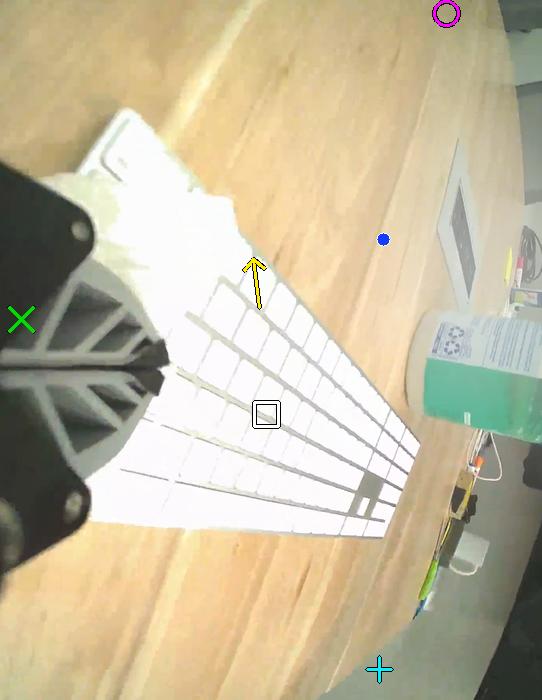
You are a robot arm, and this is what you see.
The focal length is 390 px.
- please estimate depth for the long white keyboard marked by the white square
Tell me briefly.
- Close to 7.1 inches.
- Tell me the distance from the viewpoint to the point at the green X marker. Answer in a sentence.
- It's roughly 2.4 inches from the lens.
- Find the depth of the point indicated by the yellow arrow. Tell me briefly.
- Close to 6.0 inches.
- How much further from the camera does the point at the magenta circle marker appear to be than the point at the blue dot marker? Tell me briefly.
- 2.1 inches farther.
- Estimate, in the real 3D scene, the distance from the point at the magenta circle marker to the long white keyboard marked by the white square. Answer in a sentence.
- It's about 16.7 inches.
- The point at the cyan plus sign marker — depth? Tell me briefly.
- 40.6 inches, roughly.
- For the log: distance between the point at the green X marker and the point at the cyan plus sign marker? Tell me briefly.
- About 56.5 inches apart.
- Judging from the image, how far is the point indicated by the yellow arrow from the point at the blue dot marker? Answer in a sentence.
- They're about 5.9 inches apart.
